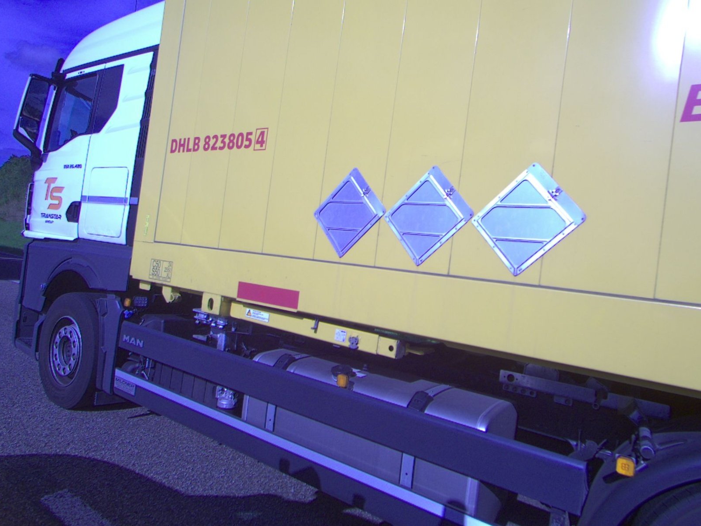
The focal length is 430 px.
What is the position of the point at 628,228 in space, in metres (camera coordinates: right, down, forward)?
(1.07, -0.13, 1.61)

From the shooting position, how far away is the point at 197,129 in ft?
10.1

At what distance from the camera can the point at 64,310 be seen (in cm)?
399

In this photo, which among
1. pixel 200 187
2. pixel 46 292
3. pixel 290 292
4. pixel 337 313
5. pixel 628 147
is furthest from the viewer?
pixel 46 292

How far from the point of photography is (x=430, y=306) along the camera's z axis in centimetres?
200

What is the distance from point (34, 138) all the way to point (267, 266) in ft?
11.3

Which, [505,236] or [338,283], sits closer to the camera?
[505,236]

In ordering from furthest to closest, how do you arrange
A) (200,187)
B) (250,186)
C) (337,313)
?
1. (200,187)
2. (250,186)
3. (337,313)

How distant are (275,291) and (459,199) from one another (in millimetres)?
1192

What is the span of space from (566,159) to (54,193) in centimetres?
455

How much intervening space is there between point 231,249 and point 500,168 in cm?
172

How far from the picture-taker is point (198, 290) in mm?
2943

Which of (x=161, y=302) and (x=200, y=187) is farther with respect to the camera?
(x=161, y=302)

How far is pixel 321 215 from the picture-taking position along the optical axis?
7.92 ft

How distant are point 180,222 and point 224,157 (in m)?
0.57

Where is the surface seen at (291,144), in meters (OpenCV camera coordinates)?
(-0.34, -0.66, 2.57)

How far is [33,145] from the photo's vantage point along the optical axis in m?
4.49

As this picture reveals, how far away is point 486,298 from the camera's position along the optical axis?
1873 millimetres

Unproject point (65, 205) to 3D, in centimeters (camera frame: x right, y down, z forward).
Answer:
(-265, -51, 420)

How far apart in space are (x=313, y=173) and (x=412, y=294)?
0.91 metres

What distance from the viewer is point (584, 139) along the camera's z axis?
66.6 inches

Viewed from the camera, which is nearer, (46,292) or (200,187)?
(200,187)

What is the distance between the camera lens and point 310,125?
2.52 m
